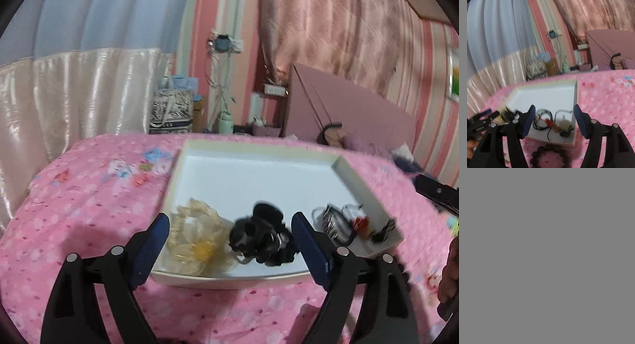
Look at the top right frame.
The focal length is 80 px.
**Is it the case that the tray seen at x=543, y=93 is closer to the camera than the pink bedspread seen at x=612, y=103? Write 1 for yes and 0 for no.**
0

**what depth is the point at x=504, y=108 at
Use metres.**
0.29

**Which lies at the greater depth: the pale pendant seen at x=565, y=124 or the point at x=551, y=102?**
point at x=551, y=102

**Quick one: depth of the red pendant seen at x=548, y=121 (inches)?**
8

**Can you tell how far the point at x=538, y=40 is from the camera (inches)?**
44

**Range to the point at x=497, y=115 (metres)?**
0.18

